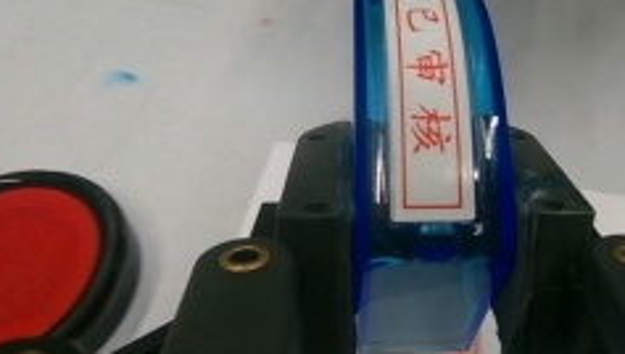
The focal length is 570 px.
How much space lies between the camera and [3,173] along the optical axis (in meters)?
0.208

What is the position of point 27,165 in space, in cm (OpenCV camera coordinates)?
(-9.6, -0.4, 20.9)

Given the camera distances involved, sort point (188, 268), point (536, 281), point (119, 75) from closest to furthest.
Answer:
point (536, 281) < point (188, 268) < point (119, 75)

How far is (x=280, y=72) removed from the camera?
0.224m

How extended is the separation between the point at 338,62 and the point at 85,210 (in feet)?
0.343

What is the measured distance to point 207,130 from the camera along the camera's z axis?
0.210m

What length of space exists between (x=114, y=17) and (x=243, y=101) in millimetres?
78

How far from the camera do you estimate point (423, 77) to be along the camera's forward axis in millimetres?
95

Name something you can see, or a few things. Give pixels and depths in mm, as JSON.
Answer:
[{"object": "blue stamp", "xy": [425, 143], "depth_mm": 91}]

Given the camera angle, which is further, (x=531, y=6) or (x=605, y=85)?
(x=531, y=6)

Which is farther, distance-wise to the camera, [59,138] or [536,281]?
[59,138]

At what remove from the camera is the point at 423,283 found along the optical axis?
0.298 feet

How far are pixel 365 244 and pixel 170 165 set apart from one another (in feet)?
0.418

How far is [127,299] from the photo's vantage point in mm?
170

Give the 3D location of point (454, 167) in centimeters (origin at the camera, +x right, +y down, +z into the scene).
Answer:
(2.3, -0.1, 8.9)

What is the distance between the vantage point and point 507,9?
0.232 m

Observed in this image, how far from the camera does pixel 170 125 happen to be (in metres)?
0.213

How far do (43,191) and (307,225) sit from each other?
13.1cm
